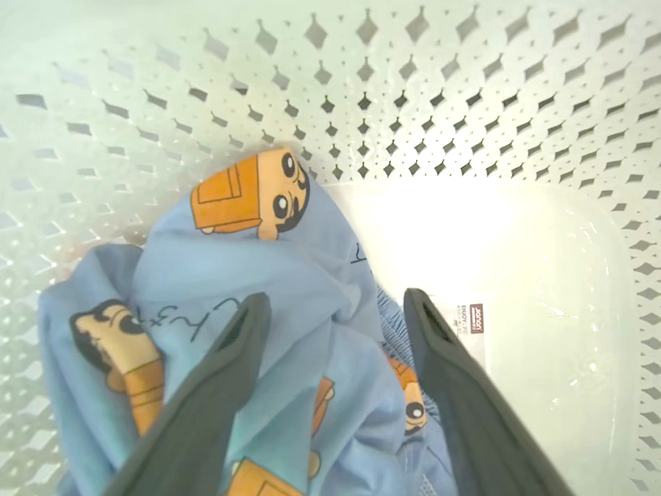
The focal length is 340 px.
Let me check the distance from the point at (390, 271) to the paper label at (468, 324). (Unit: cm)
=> 4.9
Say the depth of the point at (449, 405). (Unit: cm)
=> 7.3
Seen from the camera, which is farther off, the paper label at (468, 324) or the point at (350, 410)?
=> paper label at (468, 324)
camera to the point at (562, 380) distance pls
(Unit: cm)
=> 16.9
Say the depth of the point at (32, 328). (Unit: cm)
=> 11.5
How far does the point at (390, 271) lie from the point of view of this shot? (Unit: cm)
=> 17.6
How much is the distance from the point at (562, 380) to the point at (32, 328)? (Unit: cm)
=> 22.8
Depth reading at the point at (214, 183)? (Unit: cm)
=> 12.7
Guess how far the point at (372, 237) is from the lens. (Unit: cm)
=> 17.5
